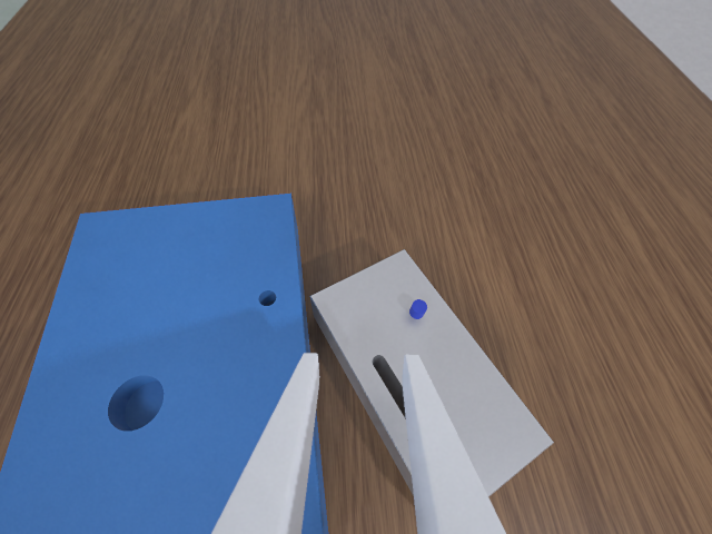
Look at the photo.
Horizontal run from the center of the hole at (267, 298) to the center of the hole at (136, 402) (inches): 3
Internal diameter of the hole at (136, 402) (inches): 1
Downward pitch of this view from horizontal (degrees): 60
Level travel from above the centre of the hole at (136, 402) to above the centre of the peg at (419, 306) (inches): 6
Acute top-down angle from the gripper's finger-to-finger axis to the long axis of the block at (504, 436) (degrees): 59
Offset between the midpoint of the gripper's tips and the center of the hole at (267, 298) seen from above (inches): 3
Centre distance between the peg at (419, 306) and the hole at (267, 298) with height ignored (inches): 3
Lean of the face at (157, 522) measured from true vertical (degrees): 90
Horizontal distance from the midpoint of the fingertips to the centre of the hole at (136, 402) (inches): 4
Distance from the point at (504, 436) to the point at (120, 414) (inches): 7
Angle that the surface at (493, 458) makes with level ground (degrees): 0
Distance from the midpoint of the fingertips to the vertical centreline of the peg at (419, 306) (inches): 2
